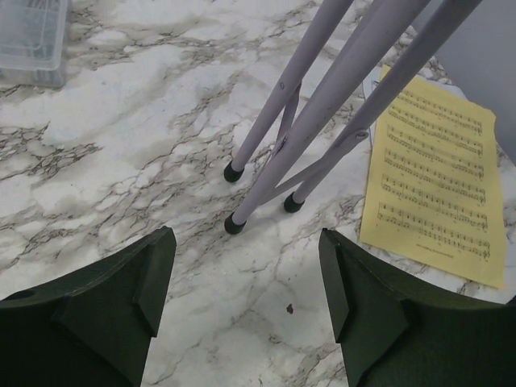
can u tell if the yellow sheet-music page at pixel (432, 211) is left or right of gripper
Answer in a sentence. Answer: The yellow sheet-music page at pixel (432, 211) is positioned to the gripper's right.
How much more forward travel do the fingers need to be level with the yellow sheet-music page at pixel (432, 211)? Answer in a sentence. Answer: Depth-wise, along the approach, the yellow sheet-music page at pixel (432, 211) lies in front of the fingers by 6.8 inches.
